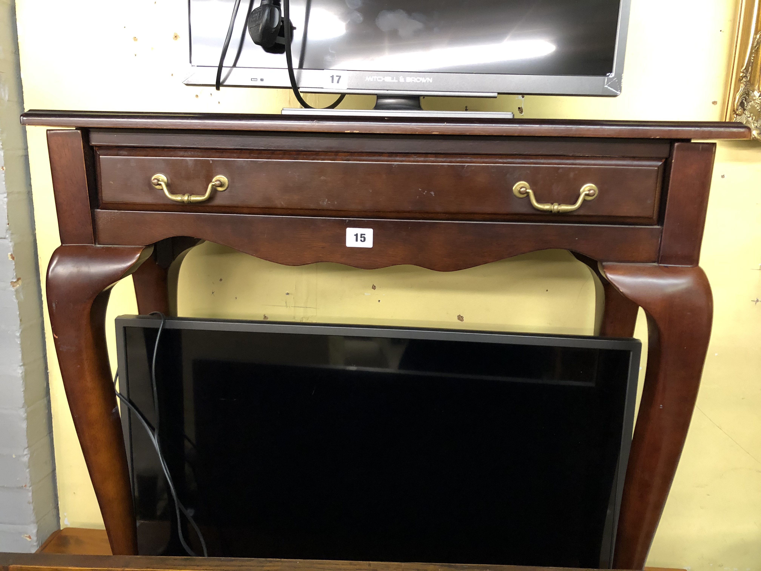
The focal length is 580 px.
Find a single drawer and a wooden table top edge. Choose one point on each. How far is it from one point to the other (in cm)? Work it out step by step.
Single drawer: at (386, 185), depth ≈ 75.4 cm
Wooden table top edge: at (388, 126), depth ≈ 72.1 cm
Offset across the image ≈ 6.8 cm
Depth offset = 75.4 - 72.1 = 3.3 cm
Total distance = √(offset across the image² + depth offset²) = √(6.8² + 3.3²) = 7.6 cm
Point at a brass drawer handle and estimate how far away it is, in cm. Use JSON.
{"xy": [555, 206], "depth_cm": 73.3}
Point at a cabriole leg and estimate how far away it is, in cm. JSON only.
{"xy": [92, 373], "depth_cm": 82.8}
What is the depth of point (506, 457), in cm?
95.2
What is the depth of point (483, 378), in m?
0.922
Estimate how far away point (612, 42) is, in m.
0.852
